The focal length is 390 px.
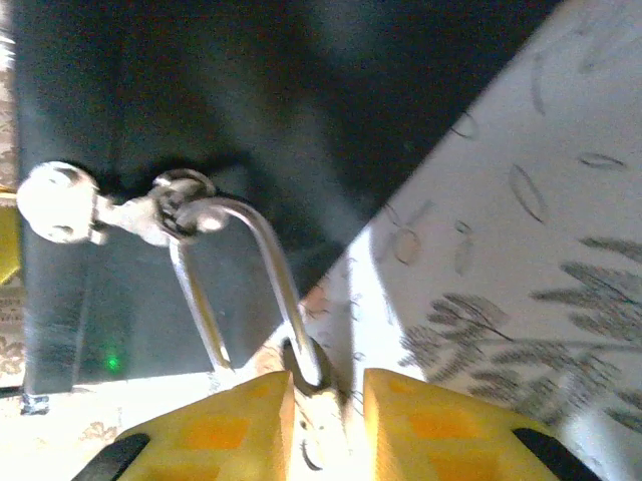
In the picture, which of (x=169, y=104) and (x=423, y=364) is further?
(x=423, y=364)

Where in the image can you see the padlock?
(284, 296)

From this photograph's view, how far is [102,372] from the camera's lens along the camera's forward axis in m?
0.146

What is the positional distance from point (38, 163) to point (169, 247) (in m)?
0.032

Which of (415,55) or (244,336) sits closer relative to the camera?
(415,55)

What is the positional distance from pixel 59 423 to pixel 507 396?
0.728m

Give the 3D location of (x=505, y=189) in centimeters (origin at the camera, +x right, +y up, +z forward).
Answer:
(3.8, 1.1, 8.2)

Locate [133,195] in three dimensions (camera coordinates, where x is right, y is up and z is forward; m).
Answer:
(-0.039, 0.009, 0.079)

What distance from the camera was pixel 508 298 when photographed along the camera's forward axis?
8.0cm

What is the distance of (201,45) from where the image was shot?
62 millimetres

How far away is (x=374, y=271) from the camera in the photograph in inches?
4.55

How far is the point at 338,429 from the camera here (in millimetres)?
122

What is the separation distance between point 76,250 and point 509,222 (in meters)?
0.095

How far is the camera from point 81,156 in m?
0.069

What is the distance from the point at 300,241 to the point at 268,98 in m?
0.048

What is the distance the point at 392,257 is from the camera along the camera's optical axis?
0.110 metres

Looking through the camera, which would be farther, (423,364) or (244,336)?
(244,336)

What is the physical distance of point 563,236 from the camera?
0.236 feet
